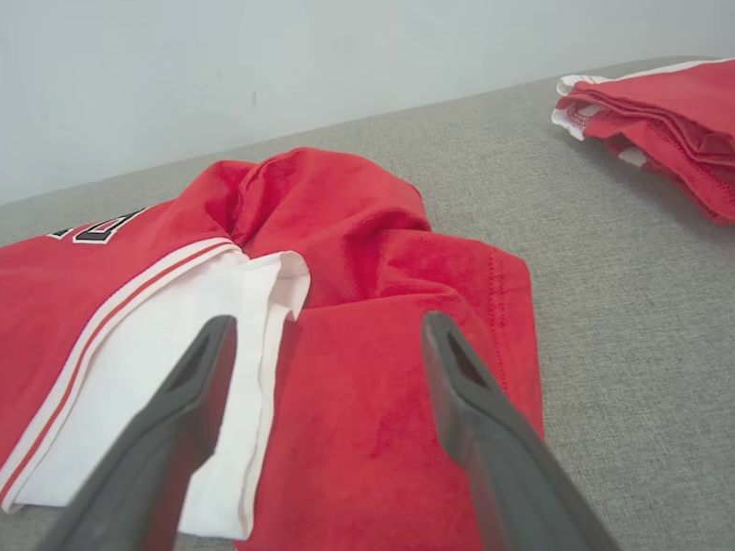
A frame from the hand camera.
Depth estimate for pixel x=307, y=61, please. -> The camera is 56.4 centimeters from pixel x=307, y=61.
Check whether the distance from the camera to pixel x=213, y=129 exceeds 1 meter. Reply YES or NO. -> NO
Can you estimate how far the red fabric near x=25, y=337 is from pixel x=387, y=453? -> About 19.2 centimeters, straight-line.
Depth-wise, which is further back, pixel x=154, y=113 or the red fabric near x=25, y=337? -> That would be pixel x=154, y=113.
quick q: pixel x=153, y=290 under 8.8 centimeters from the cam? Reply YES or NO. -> NO
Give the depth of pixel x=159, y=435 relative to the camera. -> Close to 7.2 centimeters.
